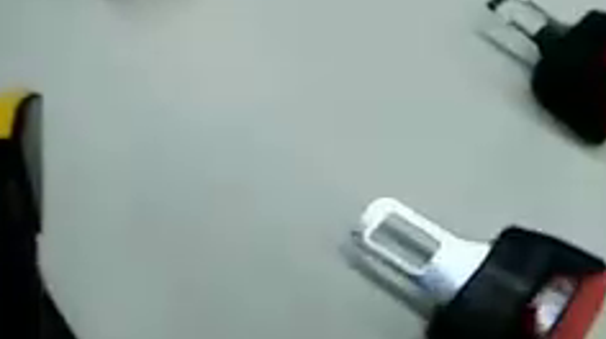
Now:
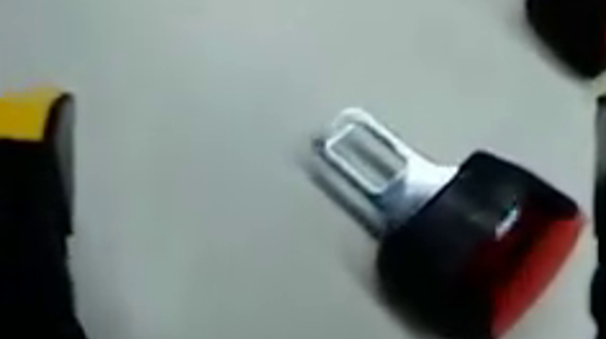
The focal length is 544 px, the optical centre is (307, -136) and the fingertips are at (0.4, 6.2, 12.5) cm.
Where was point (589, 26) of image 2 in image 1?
[593, 98]
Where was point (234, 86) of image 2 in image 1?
[261, 182]
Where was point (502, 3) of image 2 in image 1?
[508, 83]
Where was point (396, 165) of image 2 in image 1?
[433, 247]
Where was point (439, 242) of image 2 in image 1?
[484, 310]
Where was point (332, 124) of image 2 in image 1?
[366, 215]
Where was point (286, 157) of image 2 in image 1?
[323, 249]
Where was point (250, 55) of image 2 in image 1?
[271, 150]
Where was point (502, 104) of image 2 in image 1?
[521, 178]
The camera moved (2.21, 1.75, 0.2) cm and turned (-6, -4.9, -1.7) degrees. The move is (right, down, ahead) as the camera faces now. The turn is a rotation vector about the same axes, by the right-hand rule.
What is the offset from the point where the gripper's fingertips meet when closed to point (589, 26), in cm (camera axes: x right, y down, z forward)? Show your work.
Same point in image 1: (593, 98)
Lens distortion: too large to triangulate
Depth ≈ 17.2 cm
Right of the camera ≈ 10.2 cm
Down from the camera ≈ 5.9 cm
From the fingertips = (right, down, depth) - fingertips = (10.2, 5.9, 17.2) - (0.4, 6.2, 12.5) = (9.8, -0.3, 4.7) cm
If I closed now, would that point be between the fingertips? no
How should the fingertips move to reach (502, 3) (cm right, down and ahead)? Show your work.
Same point in image 1: (508, 83)
Lens distortion: too large to triangulate
Depth ≈ 21.4 cm
Right of the camera ≈ 8.2 cm
Down from the camera ≈ 5.9 cm
From the fingertips = (right, down, depth) - fingertips = (8.2, 5.9, 21.4) - (0.4, 6.2, 12.5) = (7.8, -0.3, 8.9) cm
If I closed now, would that point be between the fingertips? no
